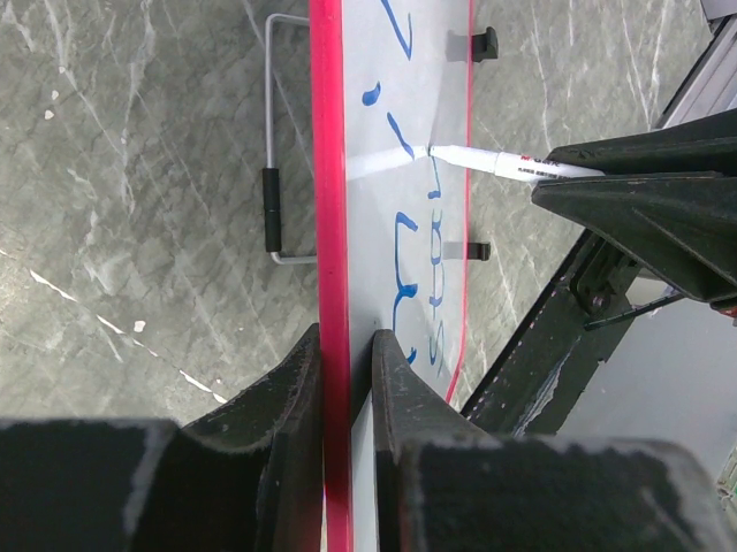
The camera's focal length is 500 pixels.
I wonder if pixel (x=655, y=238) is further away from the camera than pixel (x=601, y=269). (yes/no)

No.

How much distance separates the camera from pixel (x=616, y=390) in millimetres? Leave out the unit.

543

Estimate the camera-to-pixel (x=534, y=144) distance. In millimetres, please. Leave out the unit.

429

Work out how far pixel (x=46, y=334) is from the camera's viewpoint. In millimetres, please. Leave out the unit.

269

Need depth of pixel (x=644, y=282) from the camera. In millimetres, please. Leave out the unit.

533

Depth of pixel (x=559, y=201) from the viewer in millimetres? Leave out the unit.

197

